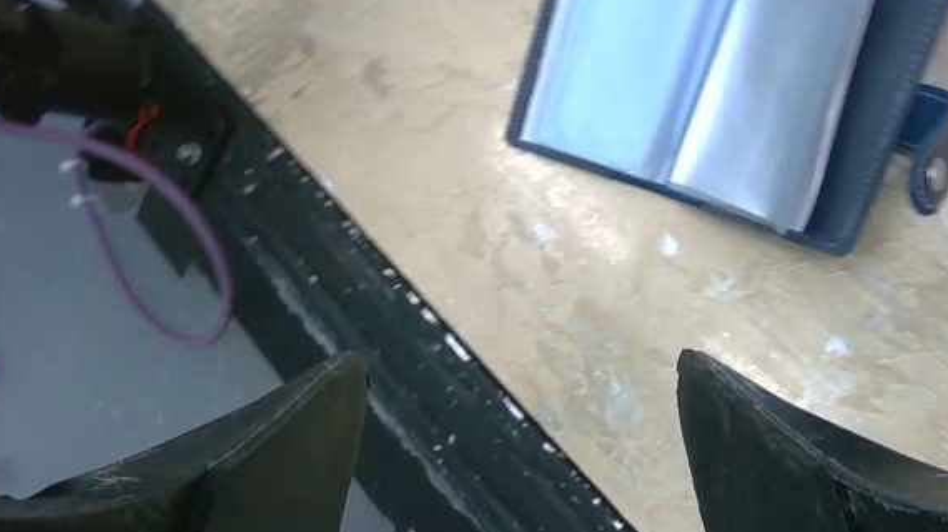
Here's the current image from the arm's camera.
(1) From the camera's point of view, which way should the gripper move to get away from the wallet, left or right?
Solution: left
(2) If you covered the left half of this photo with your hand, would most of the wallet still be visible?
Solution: yes
